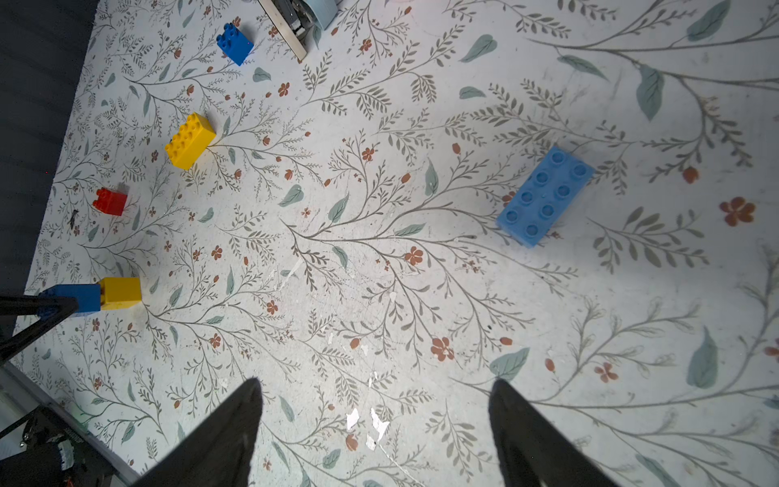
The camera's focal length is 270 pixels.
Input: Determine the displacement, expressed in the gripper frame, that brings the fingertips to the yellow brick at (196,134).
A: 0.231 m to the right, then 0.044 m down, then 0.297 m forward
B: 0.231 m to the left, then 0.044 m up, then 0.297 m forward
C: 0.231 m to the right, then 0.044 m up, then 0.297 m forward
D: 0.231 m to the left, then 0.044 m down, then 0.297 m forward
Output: B
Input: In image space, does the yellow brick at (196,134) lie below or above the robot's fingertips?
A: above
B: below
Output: A
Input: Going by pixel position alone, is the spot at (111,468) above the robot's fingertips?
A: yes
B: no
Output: B
